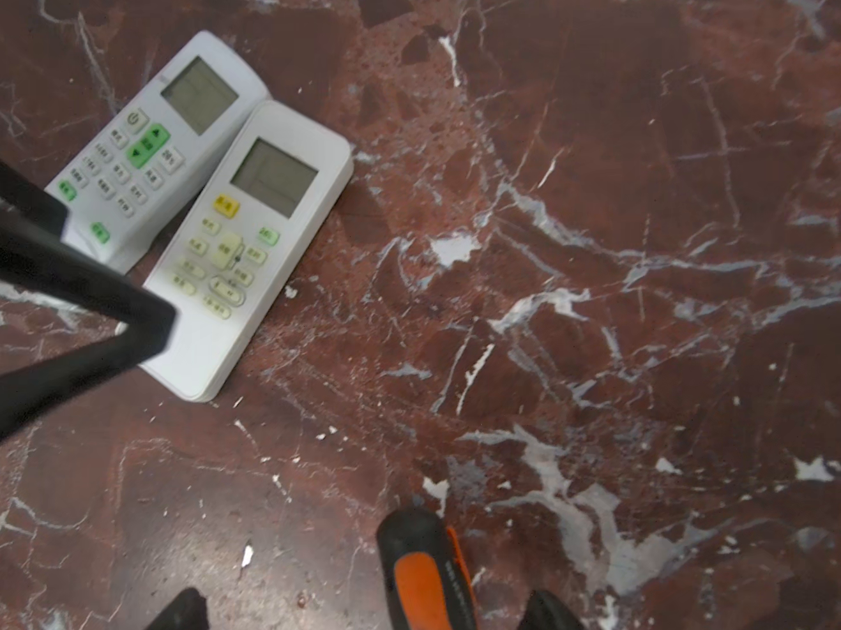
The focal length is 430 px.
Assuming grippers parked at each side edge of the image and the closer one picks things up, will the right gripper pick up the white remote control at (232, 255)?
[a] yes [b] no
b
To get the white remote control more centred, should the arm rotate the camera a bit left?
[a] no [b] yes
b
